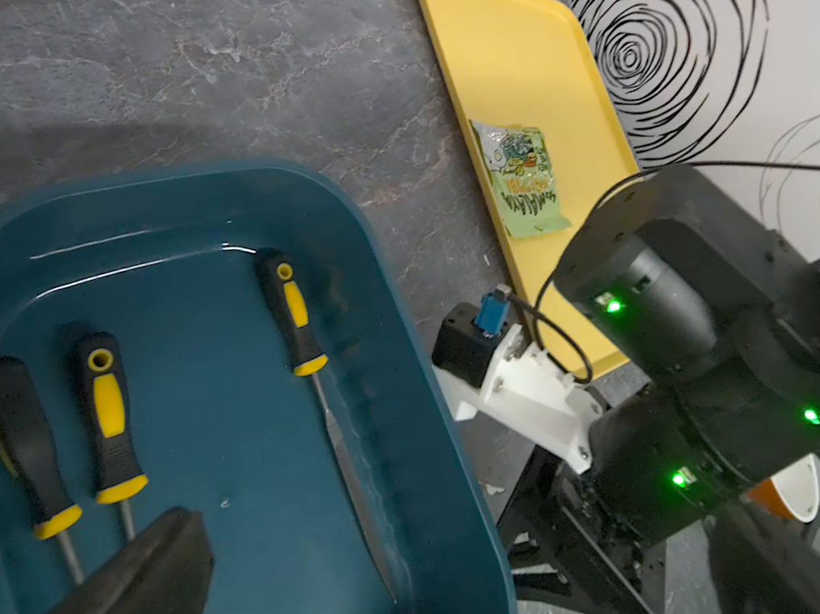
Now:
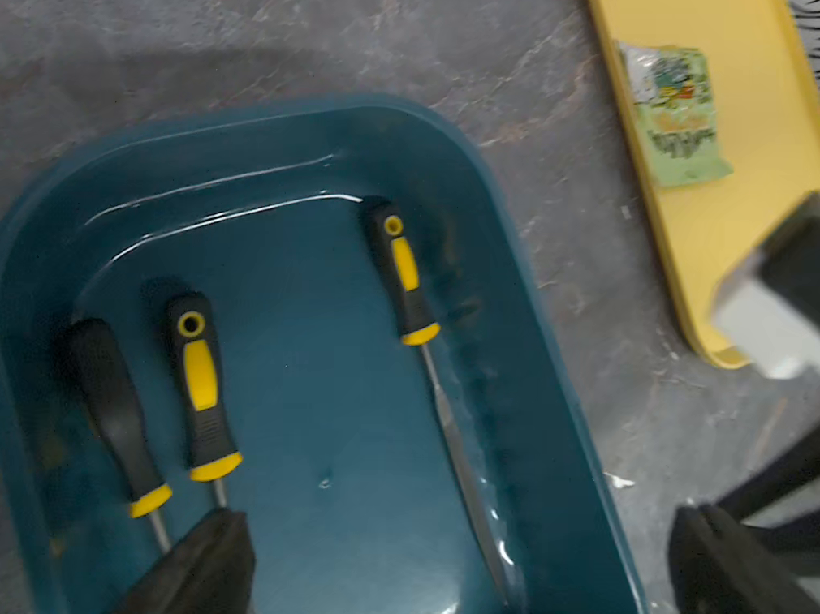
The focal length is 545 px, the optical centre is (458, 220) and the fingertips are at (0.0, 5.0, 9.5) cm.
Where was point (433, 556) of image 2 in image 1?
[327, 563]
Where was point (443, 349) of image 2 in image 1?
[331, 378]
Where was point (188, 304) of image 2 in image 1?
[97, 342]
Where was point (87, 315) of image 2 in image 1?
out of view
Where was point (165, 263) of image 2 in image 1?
[75, 307]
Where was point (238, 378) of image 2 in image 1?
[144, 407]
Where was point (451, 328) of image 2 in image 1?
[337, 359]
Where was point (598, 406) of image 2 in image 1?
[470, 422]
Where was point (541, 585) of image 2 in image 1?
[425, 581]
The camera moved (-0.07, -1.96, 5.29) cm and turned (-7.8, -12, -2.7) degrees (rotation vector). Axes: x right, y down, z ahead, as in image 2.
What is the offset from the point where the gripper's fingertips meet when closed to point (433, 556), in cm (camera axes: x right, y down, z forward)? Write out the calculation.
Match in image 1: (327, 563)
Lens distortion: small
Without the rotation = (327, 563) rotated by (7.8, 12, 2.7) degrees = (436, 456)
Disparity in y = 456 - 556 = -100 px
Pixels from centre = 456 - 220 = 236 px
Depth = (focal length · move down - pixels from centre · move ahead) / disparity = (545 · (-1.96) - 236 · 5.29) / (-100) = (-1068.2 - 1248.44) / (-100) = -2316.64 / (-100) = 23.2 cm
Right of the camera ≈ -1.1 cm
Down from the camera ≈ 13.4 cm
From the fingertips = (right, down, depth) - fingertips = (-1.1, 13.4, 23.2) - (0.0, 5.0, 9.5) = (-1.1, 8.4, 13.7) cm
Would the fingertips close on that exact spot? no
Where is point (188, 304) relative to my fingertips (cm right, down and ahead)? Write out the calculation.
Match in image 1: (97, 342)
Lens distortion: small
Without the rotation = (97, 342) rotated by (7.8, 12, 2.7) degrees = (245, 245)
Disparity in y = 245 - 304 = -59 px
Pixels from centre = 245 - 220 = 25 px
Depth = (focal length · move down - pixels from centre · move ahead) / disparity = (545 · (-1.96) - 25 · 5.29) / (-59) = (-1068.2 - 132.25) / (-59) = -1200.45 / (-59) = 20.3 cm
Right of the camera ≈ -10.1 cm
Down from the camera ≈ 2.9 cm
From the fingertips = (right, down, depth) - fingertips = (-10.1, 2.9, 20.3) - (0.0, 5.0, 9.5) = (-10.1, -2.1, 10.8) cm
Would the fingertips close on that exact spot? no
